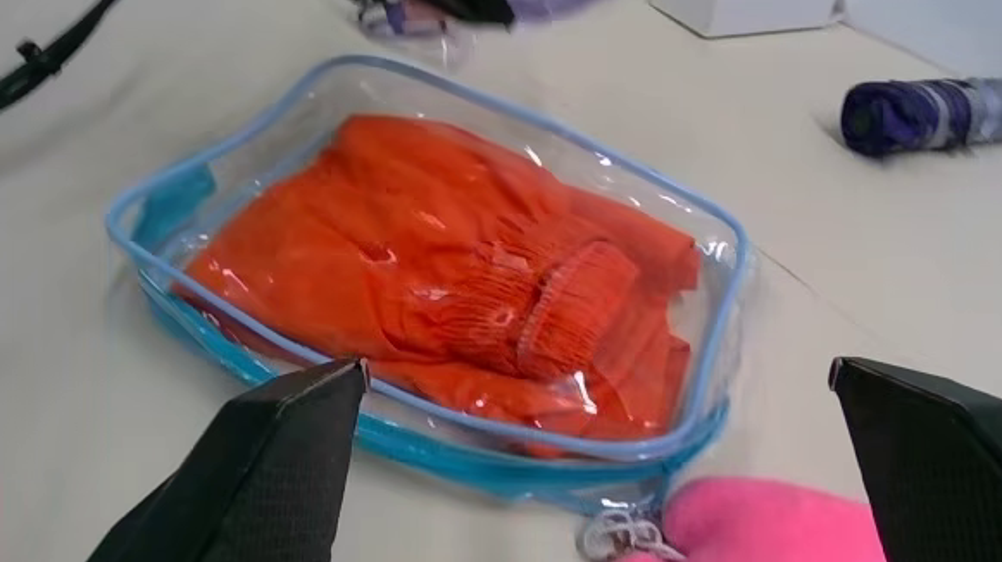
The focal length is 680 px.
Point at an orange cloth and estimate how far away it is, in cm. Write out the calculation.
Position in the image: (501, 290)
Endpoints: (272, 188), (685, 370)
Size in pixels = sqrt((685 - 272)^2 + (370 - 188)^2) = 451 px
True size ≈ 19.7 cm
Distance from the camera = focal length * true size / size in pixels = 680 * 19.7 / 451 = 29.7 cm
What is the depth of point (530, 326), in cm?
25.9
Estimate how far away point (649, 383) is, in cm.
27.0
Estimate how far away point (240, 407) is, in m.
0.074
